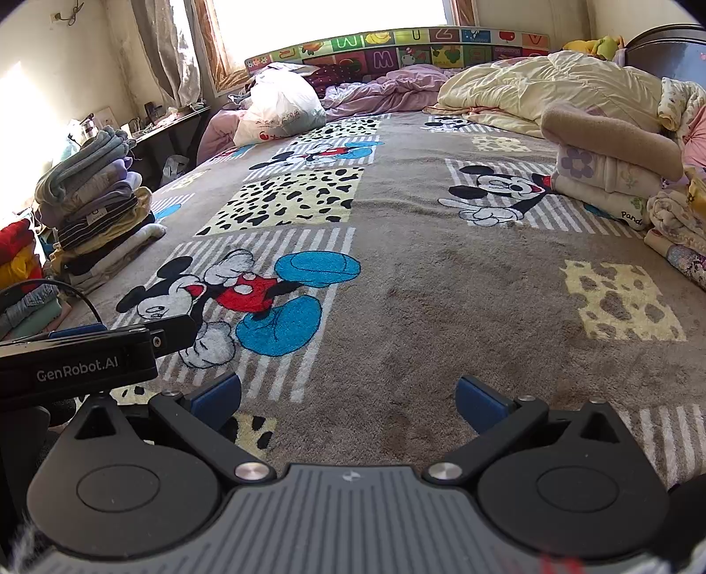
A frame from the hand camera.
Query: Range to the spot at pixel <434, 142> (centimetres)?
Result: 77.0
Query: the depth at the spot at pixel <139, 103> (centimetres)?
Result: 167.0
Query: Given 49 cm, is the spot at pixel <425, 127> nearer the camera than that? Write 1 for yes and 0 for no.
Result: 0
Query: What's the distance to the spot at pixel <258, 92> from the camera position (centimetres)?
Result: 116.3
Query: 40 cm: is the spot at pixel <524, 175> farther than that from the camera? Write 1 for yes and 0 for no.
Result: 1
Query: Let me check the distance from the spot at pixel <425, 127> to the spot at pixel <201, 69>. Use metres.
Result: 1.548
